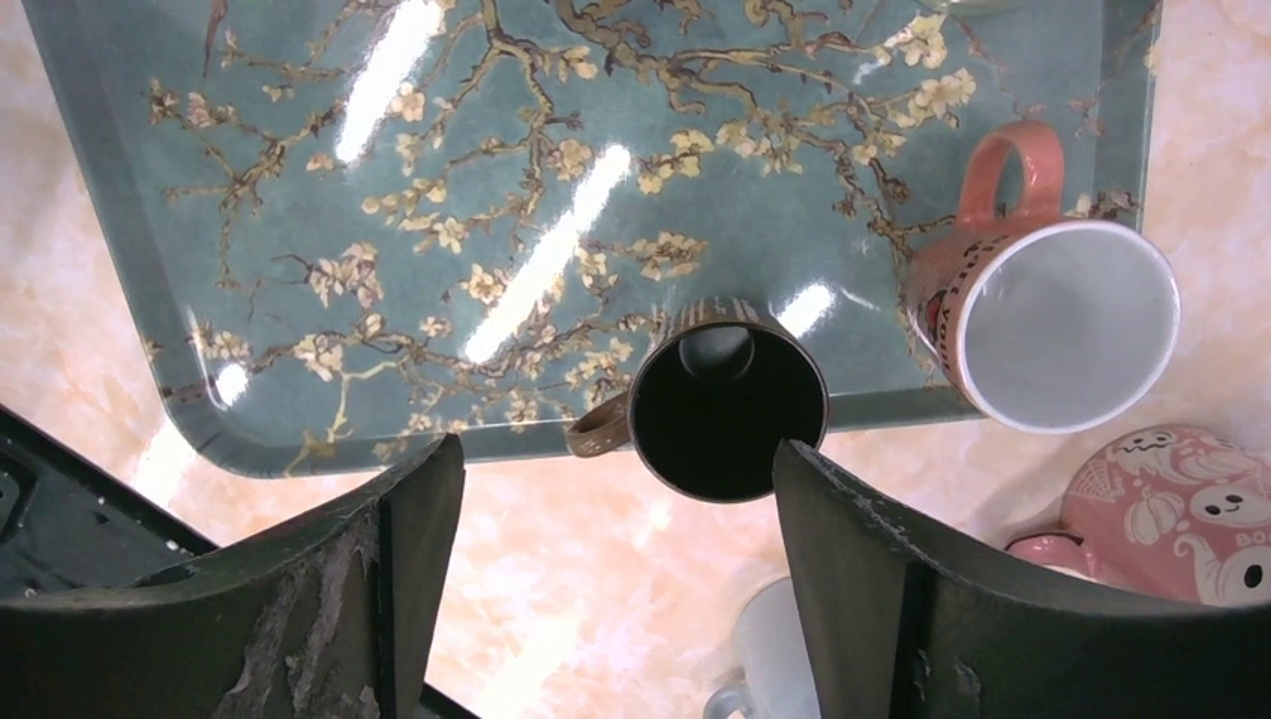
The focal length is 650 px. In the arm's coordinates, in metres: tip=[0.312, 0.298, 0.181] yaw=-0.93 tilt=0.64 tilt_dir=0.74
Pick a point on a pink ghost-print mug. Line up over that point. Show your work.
Pink ghost-print mug: pixel (1162, 532)
Spot straight below the gripper: (636, 378)
Error right in the image ≈ 0.210 m
Error up in the image ≈ -0.068 m
Image right, in the arm's axes = (cos(yaw), sin(yaw)) = (cos(-0.93), sin(-0.93)) = (0.598, -0.802)
Image up, in the arm's axes = (-sin(yaw), cos(yaw)) = (0.802, 0.598)
Move = error right × image right + error up × image up = 0.210 × (0.598, -0.802) + (-0.068) × (0.802, 0.598) = (0.071, -0.209) m
Target = tip + move = (0.312, 0.298) + (0.071, -0.209) = (0.383, 0.089) m
Distance to move = √(0.071² + (-0.209)²) = 0.221 m
Lined up already (within 0.02 m)? 0.221 ≥ 0.02, so no
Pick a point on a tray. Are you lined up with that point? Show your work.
Tray: pixel (421, 187)
Spot straight below the gripper: (636, 378)
Error right in the image ≈ -0.102 m
Error up in the image ≈ 0.064 m
Image right, in the arm's axes = (cos(yaw), sin(yaw)) = (cos(-0.93), sin(-0.93)) = (0.598, -0.802)
Image up, in the arm's axes = (-sin(yaw), cos(yaw)) = (0.802, 0.598)
Move = error right × image right + error up × image up = -0.102 × (0.598, -0.802) + 0.064 × (0.802, 0.598) = (-0.010, 0.120) m
Target = tip + move = (0.312, 0.298) + (-0.010, 0.120) = (0.302, 0.418) m
Distance to move = √((-0.010)² + 0.120²) = 0.120 m
Lined up (within 0.02 m)? 0.120 ≥ 0.02, so no
